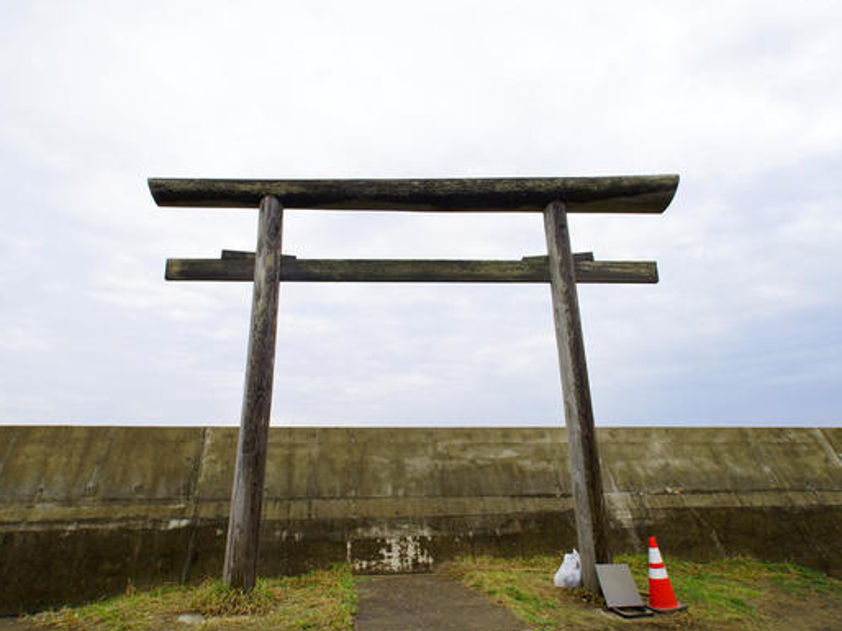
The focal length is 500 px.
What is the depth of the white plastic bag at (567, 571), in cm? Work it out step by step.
Opposite edges: (571, 550), (570, 589)
Real span ~ 37.3 cm
Span in pixels = sqrt((571 - 570)**2 + (589 - 550)**2) = 39 px
Distance from the camera = focal length * real span / span in pixels = 500 * 37.3 / 39 = 478.2 cm
